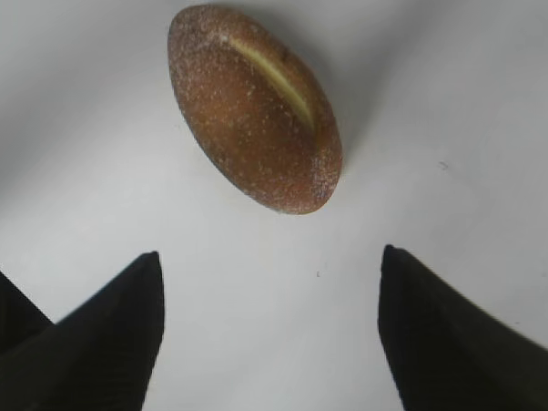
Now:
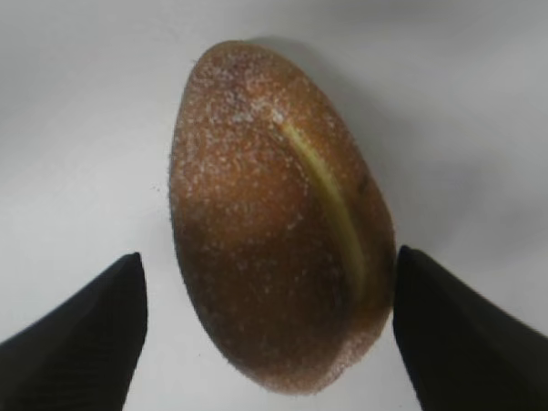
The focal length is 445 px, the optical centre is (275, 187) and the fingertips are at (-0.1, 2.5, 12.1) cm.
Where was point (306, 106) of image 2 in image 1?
[238, 25]
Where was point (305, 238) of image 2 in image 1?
[261, 98]
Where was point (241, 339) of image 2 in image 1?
[247, 168]
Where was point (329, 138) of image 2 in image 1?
[255, 38]
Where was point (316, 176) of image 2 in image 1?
[256, 62]
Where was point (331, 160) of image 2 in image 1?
[261, 49]
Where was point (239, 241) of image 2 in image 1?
[224, 111]
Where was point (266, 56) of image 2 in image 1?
[208, 8]
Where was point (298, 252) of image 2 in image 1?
[259, 106]
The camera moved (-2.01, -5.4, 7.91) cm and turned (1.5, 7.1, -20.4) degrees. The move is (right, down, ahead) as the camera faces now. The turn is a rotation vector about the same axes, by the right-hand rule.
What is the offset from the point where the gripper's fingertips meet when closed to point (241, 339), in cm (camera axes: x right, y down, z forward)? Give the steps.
Same point in image 1: (247, 168)
Lens distortion: small
Corrected for the turn = (247, 168) rotated by (-1.5, -7.1, 20.4) degrees = (199, 161)
Shift in y = 161 - 339 = -178 px
Pixels from centre = 161 - 187 = -26 px
Depth = (focal length · move down - pixels from centre · move ahead) / shift = (445 · (-5.4) - (-26) · 7.91) / (-178) = (-2403 - (-205.66)) / (-178) = -2197.34 / (-178) = 12.3 cm
Right of the camera = (x - centre x) · depth / focal length = (241 - 275) · 12.3 / 445 = -0.9 cm
Down from the camera = (y - centre y) · depth / focal length = (339 - 187) · 12.3 / 445 = 4.2 cm
Offset = (right, down, depth) - fingertips = (-0.9, 4.2, 12.3) - (-0.1, 2.5, 12.1) = (-0.8, 1.7, 0.2) cm
Would closing now pinch that exact spot? maybe
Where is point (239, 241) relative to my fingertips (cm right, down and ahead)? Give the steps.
Same point in image 1: (224, 111)
Lens distortion: small
Corrected for the turn = (224, 111) rotated by (-1.5, -7.1, 20.4) degrees = (197, 98)
Shift in y = 98 - 241 = -143 px
Pixels from centre = 98 - 187 = -89 px
Depth = (focal length · move down - pixels from centre · move ahead) / shift = (445 · (-5.4) - (-89) · 7.91) / (-143) = (-2403 - (-703.99)) / (-143) = -1699.01 / (-143) = 11.9 cm
Right of the camera = (x - centre x) · depth / focal length = (239 - 275) · 11.9 / 445 = -1.0 cm
Down from the camera = (y - centre y) · depth / focal length = (241 - 187) · 11.9 / 445 = 1.4 cm
Offset = (right, down, depth) - fingertips = (-1.0, 1.4, 11.9) - (-0.1, 2.5, 12.1) = (-0.9, -1.1, -0.2) cm
Would closing now pinch that exact spot? maybe
